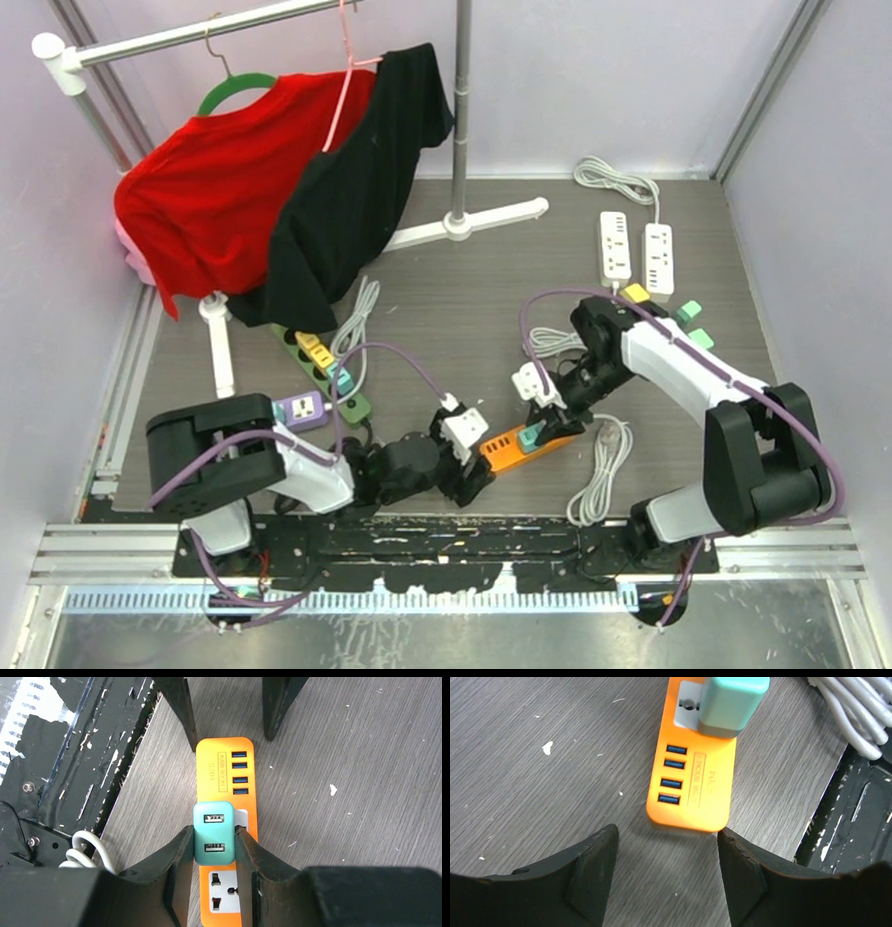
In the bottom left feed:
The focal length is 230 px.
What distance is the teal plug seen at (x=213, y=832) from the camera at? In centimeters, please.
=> 13.3 centimeters.
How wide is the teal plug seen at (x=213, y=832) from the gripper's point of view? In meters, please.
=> 0.024 meters.
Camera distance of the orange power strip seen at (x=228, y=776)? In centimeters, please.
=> 18.3 centimeters.
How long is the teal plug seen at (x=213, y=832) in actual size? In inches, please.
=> 1.5 inches.
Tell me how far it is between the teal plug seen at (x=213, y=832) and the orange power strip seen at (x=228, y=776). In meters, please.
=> 0.064 meters.
